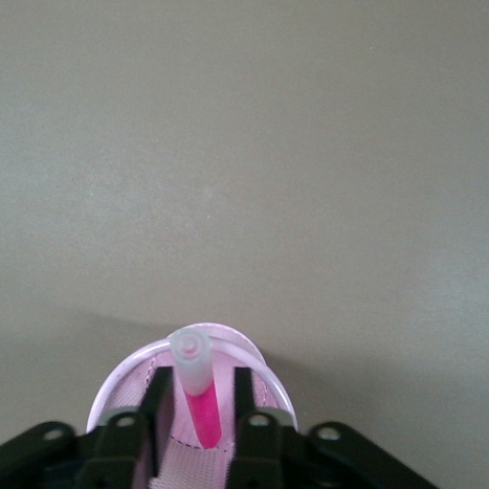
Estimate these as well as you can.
How far does the pink marker located at (191, 345) sit from the gripper fingertips in cm? Answer: approx 3.5 cm
